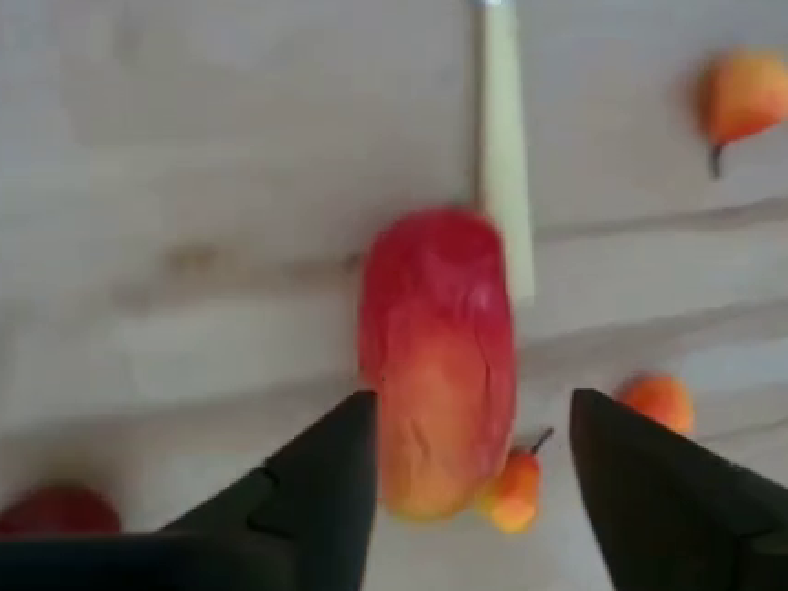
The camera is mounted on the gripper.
range to the mango at (441, 354) from gripper tips:
77 millimeters
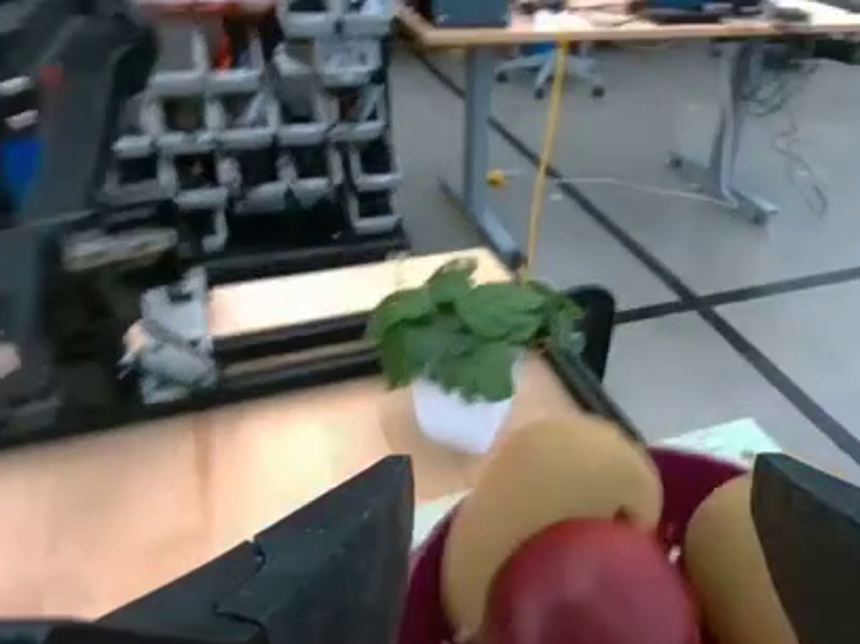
range to the dark red ball at (588, 600) from gripper tips:
40 millimeters
